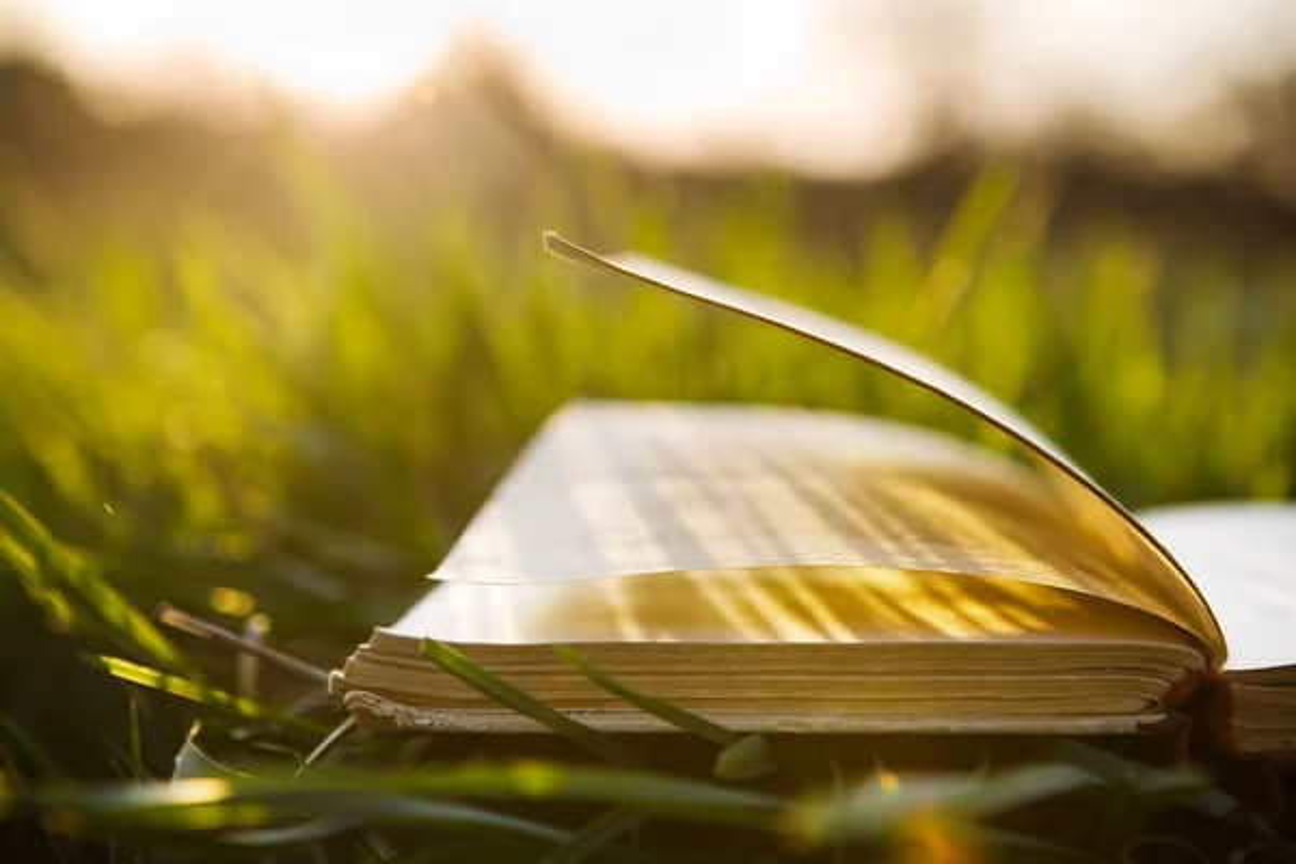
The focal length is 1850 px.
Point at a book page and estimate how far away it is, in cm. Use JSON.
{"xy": [774, 506], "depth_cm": 31.9}
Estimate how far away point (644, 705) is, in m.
0.261
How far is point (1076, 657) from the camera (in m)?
0.262
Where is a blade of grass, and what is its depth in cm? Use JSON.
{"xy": [195, 692], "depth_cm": 28.6}
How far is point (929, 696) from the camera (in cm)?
26.3
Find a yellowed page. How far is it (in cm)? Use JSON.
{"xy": [783, 612], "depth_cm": 27.6}
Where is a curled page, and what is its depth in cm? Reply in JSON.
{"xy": [960, 394], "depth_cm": 26.5}
